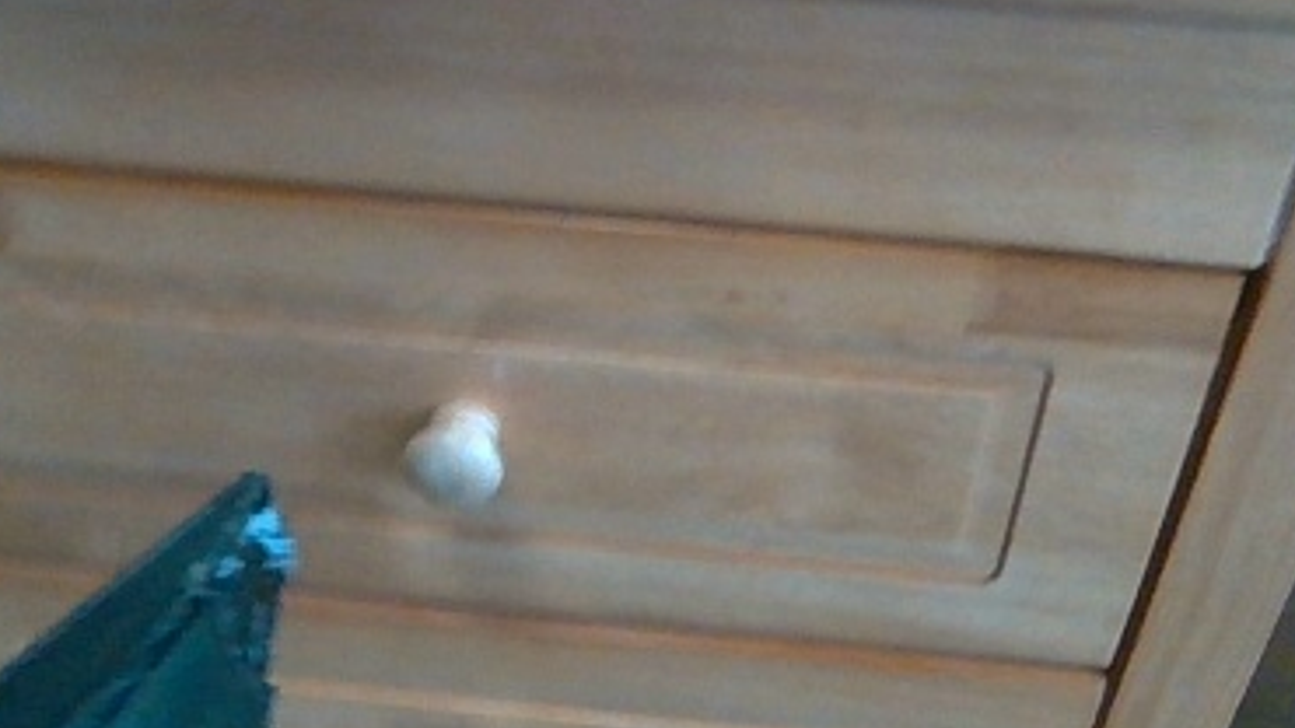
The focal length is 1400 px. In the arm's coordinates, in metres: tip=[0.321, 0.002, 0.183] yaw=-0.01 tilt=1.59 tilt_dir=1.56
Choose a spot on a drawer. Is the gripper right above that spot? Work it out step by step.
Drawer: pixel (827, 439)
Going straight down, the gripper lands at: (774, 682)
Gap right in the picture: about 0.031 m
Gap up in the picture: about 0.204 m
Picture right, in the arm's axes = (cos(yaw), sin(yaw)) = (cos(-0.01), sin(-0.01)) = (1.000, -0.010)
Picture up, in the arm's axes = (-sin(yaw), cos(yaw)) = (0.010, 1.000)
Move = gap right * picture right + gap up * picture up = 0.031 * (1.000, -0.010) + 0.204 * (0.010, 1.000) = (0.033, 0.204) m
Goal = tip + move = (0.321, 0.002) + (0.033, 0.204) = (0.354, 0.206) m
Distance to move = sqrt(0.033^2 + 0.204^2) = 0.207 m
Lined up (within 0.02 m)? 0.207 >= 0.02, so no
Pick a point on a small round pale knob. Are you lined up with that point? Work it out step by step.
Small round pale knob: pixel (453, 456)
Going straight down, the gripper lands at: (774, 682)
Gap right in the picture: about -0.063 m
Gap up in the picture: about 0.195 m
Picture right, in the arm's axes = (cos(yaw), sin(yaw)) = (cos(-0.01), sin(-0.01)) = (1.000, -0.010)
Picture up, in the arm's axes = (-sin(yaw), cos(yaw)) = (0.010, 1.000)
Move = gap right * picture right + gap up * picture up = -0.063 * (1.000, -0.010) + 0.195 * (0.010, 1.000) = (-0.061, 0.196) m
Goal = tip + move = (0.321, 0.002) + (-0.061, 0.196) = (0.260, 0.198) m
Distance to move = sqrt((-0.061)^2 + 0.196^2) = 0.205 m
Lined up (within 0.02 m)? 0.205 >= 0.02, so no
